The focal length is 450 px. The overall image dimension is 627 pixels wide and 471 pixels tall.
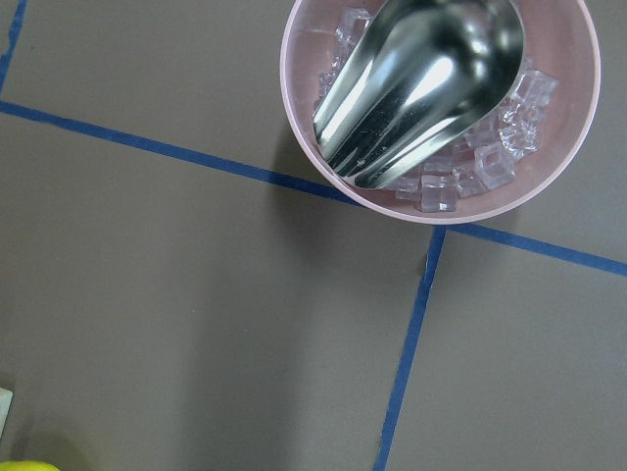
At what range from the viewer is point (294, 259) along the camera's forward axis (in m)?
0.379

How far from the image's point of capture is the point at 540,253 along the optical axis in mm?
372

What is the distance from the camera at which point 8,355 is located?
1.248 feet

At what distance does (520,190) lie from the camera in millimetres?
295

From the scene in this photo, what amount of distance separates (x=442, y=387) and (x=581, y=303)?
0.434 feet

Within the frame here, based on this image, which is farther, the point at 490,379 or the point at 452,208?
the point at 490,379

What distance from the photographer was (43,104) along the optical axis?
0.393 metres

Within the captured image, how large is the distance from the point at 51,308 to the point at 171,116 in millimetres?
192

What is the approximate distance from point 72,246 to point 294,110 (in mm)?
230

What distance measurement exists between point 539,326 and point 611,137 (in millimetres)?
168

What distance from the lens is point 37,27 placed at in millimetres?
397

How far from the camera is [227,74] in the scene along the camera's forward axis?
390mm

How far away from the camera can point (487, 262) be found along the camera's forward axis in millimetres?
373

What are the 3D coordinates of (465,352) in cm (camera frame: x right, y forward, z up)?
(12.3, 37.0, -9.7)

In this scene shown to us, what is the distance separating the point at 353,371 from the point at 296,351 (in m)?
0.049

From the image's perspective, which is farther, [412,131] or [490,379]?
[490,379]

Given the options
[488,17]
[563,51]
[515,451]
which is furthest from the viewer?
[515,451]

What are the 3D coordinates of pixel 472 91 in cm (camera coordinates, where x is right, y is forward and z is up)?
(10.3, 29.5, 9.3)

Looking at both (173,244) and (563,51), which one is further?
(173,244)

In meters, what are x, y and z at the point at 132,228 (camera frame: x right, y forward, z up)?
(-0.154, 0.384, 0.005)

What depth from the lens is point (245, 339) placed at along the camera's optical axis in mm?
376

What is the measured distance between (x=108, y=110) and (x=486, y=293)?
0.356 metres

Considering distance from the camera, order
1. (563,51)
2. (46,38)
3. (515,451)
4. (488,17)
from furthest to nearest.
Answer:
(46,38), (515,451), (563,51), (488,17)
